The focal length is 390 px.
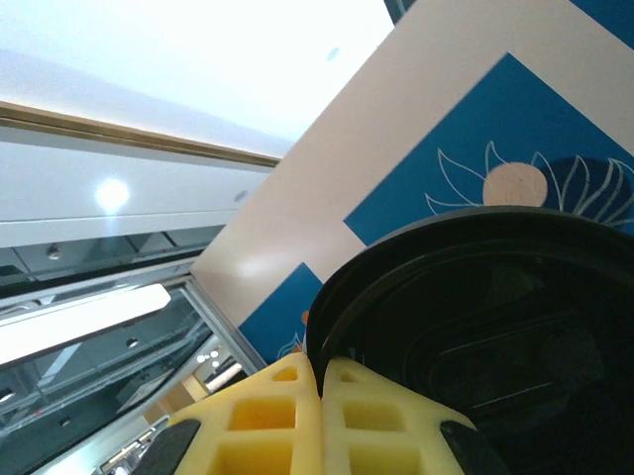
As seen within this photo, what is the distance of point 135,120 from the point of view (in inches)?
79.09

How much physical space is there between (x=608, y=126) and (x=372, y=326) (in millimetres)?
708

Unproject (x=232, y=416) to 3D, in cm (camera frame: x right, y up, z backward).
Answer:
(-1.4, -3.1, -6.7)

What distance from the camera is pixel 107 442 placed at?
4434 millimetres

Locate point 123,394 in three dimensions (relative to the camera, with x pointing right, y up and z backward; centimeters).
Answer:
(-247.7, -202.7, -498.3)

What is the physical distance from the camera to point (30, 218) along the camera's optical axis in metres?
2.004

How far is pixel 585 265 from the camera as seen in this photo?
8.1 cm

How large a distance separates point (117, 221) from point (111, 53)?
122.2 centimetres

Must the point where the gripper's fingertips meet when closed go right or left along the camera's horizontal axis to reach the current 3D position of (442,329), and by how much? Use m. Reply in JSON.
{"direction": "right", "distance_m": 0.033}

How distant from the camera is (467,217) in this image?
0.271 ft

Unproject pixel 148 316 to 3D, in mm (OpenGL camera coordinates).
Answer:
(-323, -152, -750)

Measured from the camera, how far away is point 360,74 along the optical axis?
738 millimetres

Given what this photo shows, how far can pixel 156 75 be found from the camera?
73.58 inches

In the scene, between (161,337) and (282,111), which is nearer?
(282,111)

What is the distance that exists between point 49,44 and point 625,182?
5.900 ft

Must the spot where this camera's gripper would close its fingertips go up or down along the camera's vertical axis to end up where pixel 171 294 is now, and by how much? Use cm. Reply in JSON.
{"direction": "down", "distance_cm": 9.5}

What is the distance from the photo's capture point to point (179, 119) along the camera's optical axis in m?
2.234

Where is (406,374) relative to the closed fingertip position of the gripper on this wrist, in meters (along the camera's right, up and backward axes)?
(0.023, -0.004, -0.011)

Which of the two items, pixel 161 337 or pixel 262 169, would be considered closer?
pixel 262 169

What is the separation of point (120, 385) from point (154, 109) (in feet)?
14.210

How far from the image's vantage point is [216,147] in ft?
8.891

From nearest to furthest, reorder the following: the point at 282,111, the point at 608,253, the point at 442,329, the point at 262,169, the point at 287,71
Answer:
1. the point at 608,253
2. the point at 442,329
3. the point at 287,71
4. the point at 282,111
5. the point at 262,169

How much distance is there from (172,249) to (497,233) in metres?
3.990

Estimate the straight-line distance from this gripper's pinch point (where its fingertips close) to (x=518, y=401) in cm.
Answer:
5.5

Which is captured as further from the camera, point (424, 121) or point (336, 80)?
point (336, 80)

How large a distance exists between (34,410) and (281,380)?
18.569 feet

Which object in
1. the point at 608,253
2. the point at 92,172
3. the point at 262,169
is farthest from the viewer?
the point at 262,169
